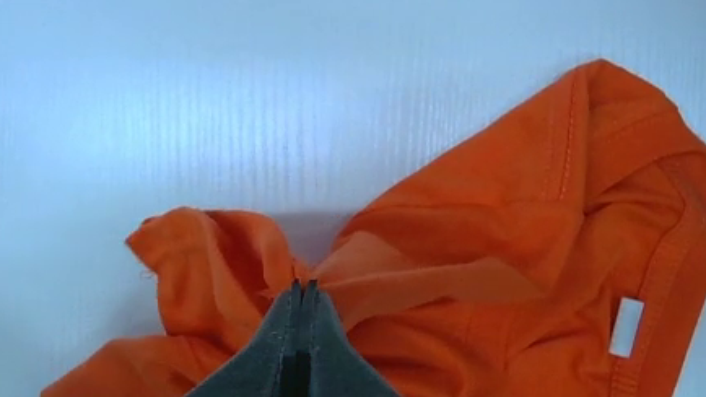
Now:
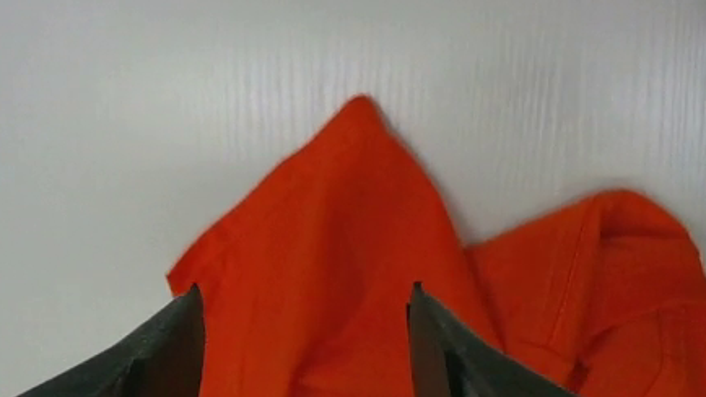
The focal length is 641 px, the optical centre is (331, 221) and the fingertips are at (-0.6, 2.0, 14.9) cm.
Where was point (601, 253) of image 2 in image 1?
[591, 119]
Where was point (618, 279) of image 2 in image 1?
[607, 140]
